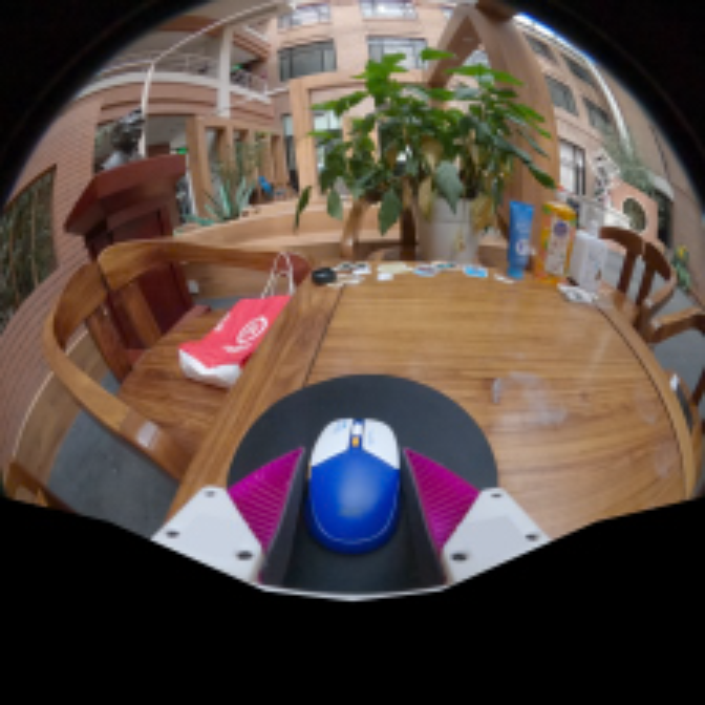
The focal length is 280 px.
| the wooden chair at <127, 332> to point <398, 127> straight line | 1629 mm |
| the dark round mat at <354, 410> z-depth | 246 mm |
| point <155, 306> depth value | 1207 mm |
